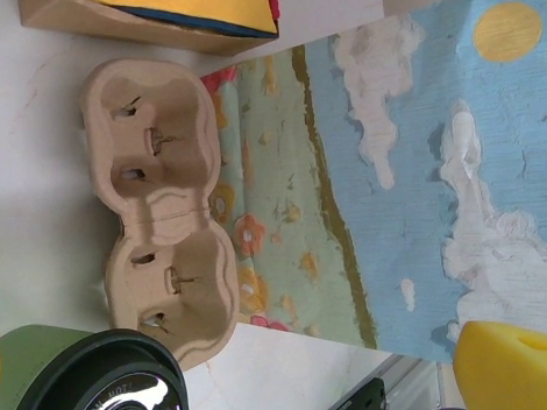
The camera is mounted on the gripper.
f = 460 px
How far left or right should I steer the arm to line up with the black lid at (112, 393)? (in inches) left 1.8 inches
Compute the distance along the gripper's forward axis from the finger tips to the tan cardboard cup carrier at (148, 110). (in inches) about 10.6 inches
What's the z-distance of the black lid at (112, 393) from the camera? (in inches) about 7.5 inches
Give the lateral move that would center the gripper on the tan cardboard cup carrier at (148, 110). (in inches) left 2.2 inches
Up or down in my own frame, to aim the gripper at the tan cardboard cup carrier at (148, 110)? down
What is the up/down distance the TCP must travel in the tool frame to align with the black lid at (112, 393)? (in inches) down 3.6 inches
